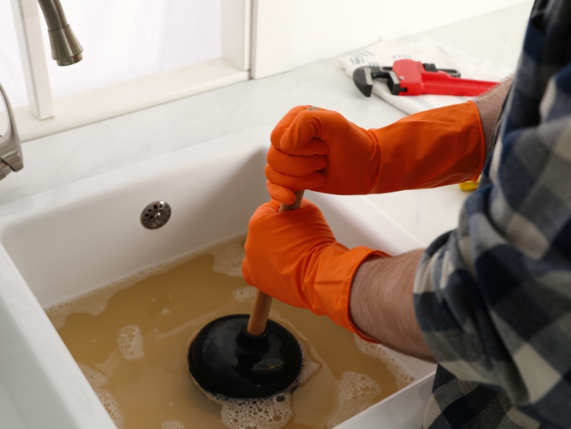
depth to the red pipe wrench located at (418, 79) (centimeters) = 126.1
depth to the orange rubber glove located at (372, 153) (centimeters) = 93.6
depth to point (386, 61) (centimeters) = 133.5
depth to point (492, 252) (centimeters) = 67.0
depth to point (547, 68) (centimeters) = 68.2
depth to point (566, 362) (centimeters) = 66.3
